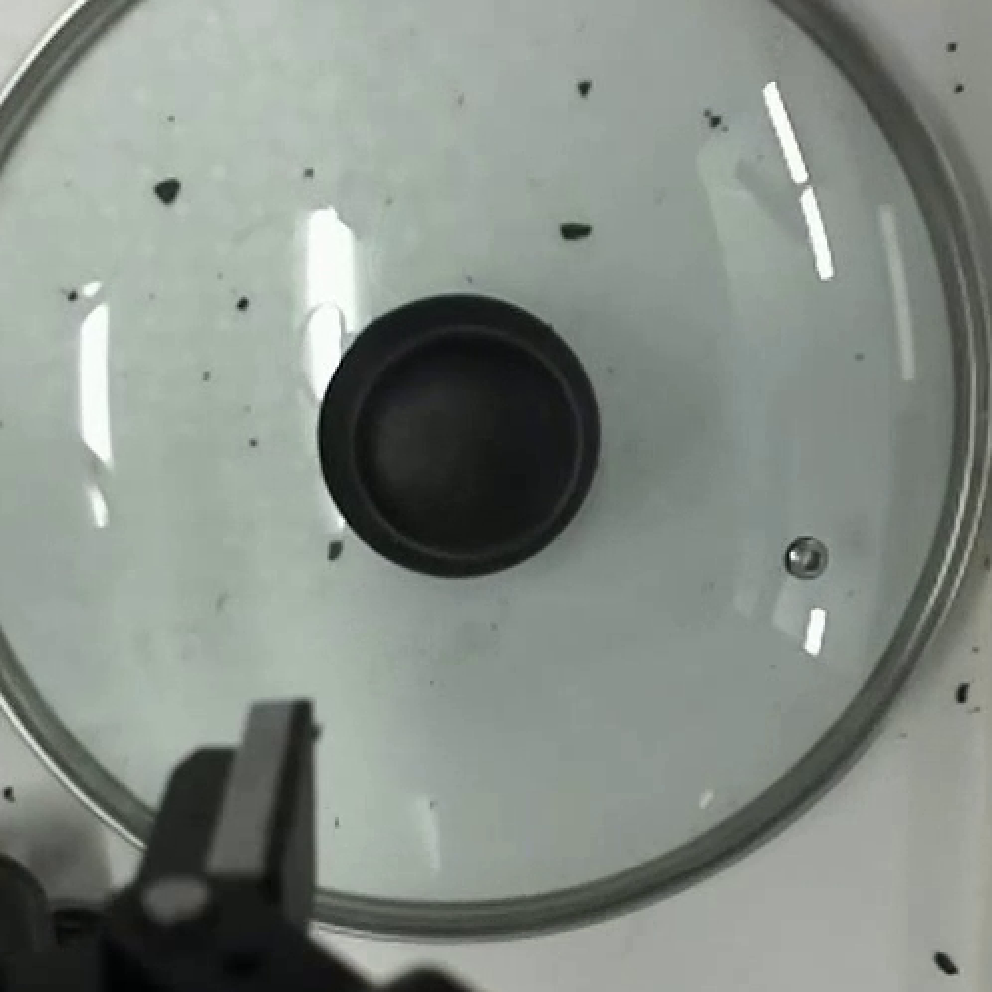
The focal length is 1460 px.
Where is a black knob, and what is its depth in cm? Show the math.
Position in the image: (461, 409)
Opposite edges: (459, 295), (459, 576)
Size in the image = 576 − 295 = 281 px
Actual size ≈ 5.7 cm
Depth = focal length × actual size ÷ size in the image = 1460 × 5.7 ÷ 281 = 29.6 cm
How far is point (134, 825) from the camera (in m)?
0.344
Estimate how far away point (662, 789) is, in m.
0.353
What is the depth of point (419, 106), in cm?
32.5
